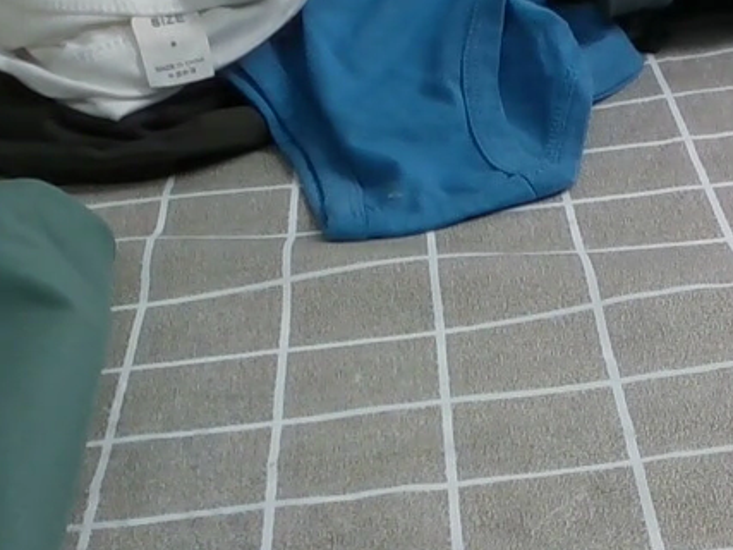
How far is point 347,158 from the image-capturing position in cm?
57.0

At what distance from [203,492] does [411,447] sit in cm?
5.8

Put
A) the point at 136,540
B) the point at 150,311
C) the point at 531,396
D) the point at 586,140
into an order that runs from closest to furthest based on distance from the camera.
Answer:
the point at 136,540, the point at 531,396, the point at 150,311, the point at 586,140

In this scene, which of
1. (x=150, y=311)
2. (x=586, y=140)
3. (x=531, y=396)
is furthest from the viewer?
(x=586, y=140)

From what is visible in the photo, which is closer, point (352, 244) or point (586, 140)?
point (352, 244)

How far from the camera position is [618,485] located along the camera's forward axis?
39.8 centimetres

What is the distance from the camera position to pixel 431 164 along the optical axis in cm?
56.6

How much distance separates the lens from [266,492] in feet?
1.36

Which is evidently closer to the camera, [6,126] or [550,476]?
[550,476]

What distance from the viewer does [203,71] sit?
594mm

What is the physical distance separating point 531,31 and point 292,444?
227 mm

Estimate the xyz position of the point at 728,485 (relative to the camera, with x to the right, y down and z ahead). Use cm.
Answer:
(9.3, 5.4, 39.2)

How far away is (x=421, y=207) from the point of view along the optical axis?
549mm

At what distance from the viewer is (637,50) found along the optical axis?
656mm

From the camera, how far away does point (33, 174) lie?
60.2 centimetres

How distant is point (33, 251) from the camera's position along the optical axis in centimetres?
45.5

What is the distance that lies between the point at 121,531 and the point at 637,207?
0.22 meters

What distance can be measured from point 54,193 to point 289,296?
0.08m

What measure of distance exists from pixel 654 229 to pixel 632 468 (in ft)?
0.45

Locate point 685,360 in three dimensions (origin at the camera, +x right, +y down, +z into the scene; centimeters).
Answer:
(9.2, 2.4, 44.7)

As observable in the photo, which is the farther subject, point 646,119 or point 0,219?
point 646,119

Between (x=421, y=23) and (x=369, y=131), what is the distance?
0.189 feet

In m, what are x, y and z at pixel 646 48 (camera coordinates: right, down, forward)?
(0.117, -0.094, 0.658)
